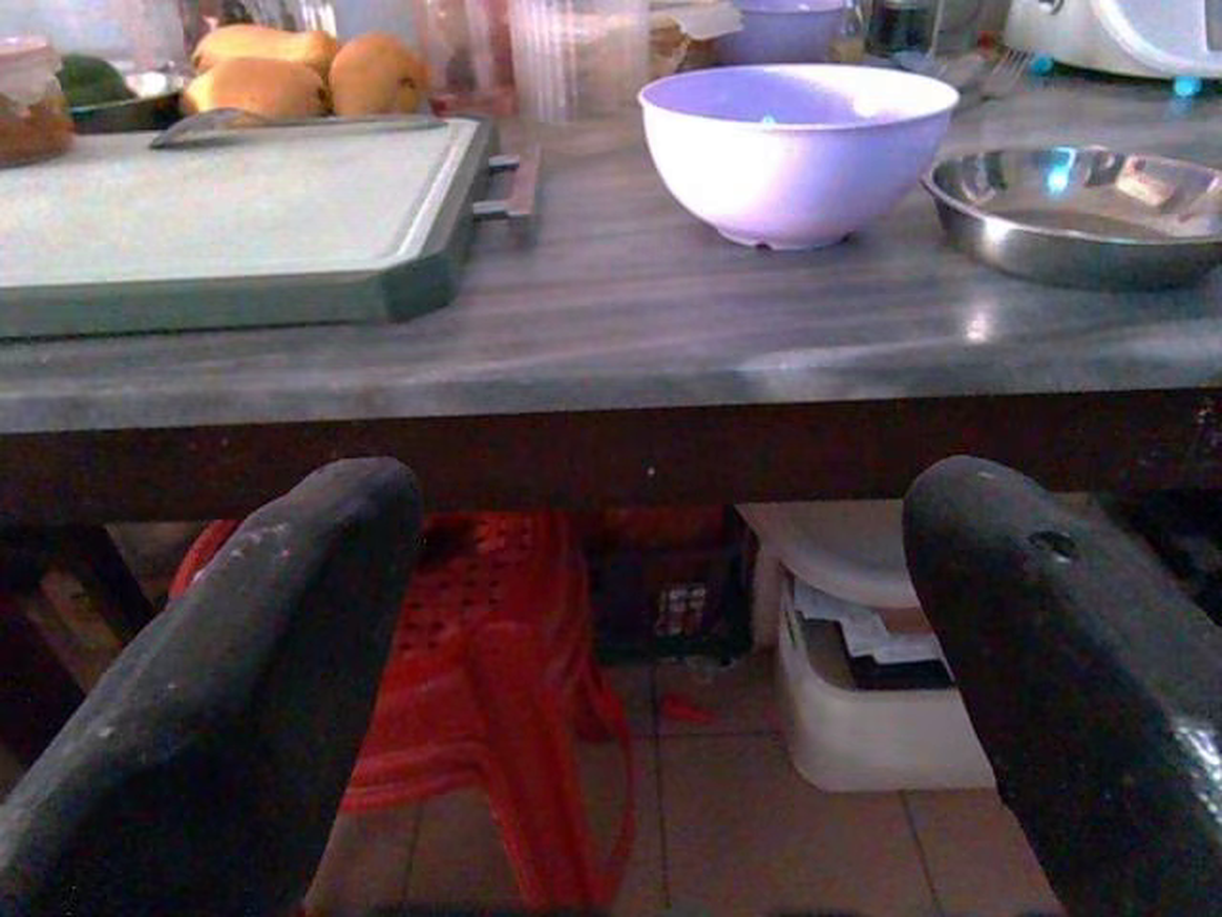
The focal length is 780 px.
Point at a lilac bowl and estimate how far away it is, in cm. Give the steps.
Position in the image: (787, 153)
Opposite edges: (653, 157), (932, 157)
Span in pixels = 932 - 653 = 279 px
True span: about 11.7 cm
Depth = focal length * true span / span in pixels = 780 * 11.7 / 279 = 32.7 cm
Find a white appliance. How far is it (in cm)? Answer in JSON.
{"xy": [1169, 39], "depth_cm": 57.7}
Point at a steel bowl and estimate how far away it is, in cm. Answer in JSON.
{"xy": [1096, 218], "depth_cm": 36.0}
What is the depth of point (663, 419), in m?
0.283
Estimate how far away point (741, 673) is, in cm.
101.9
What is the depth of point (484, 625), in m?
0.518
